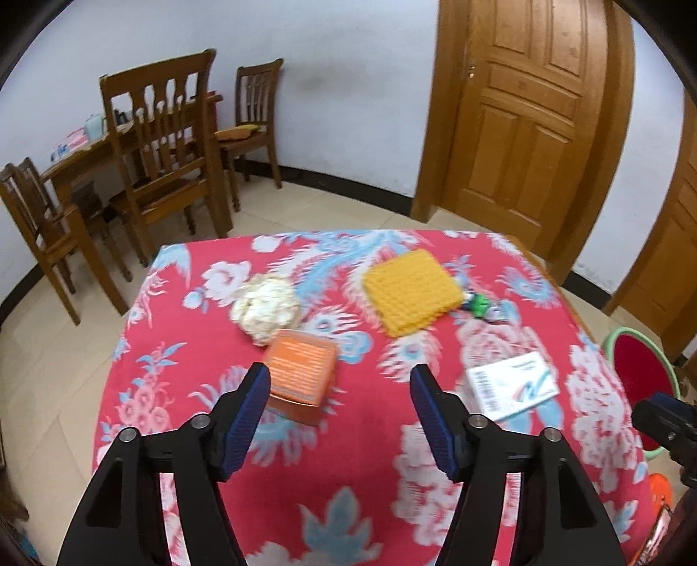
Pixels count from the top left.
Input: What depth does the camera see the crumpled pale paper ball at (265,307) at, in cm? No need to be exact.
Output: The camera is 20 centimetres from the crumpled pale paper ball at (265,307).
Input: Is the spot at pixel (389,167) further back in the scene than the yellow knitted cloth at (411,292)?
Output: yes
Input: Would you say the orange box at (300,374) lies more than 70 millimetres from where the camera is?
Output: yes
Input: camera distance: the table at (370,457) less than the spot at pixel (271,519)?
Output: no
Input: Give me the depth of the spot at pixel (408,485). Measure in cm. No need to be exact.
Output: I'd estimate 15 centimetres.
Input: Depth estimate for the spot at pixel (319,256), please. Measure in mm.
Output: I'd estimate 316 millimetres.
